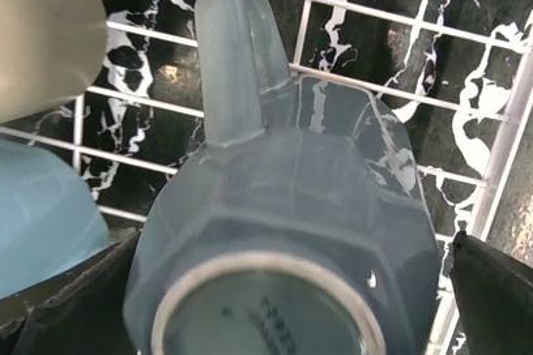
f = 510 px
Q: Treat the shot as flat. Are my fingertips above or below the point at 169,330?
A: Above.
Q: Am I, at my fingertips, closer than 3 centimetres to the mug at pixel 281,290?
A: No.
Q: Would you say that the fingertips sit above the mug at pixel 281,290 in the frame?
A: Yes.
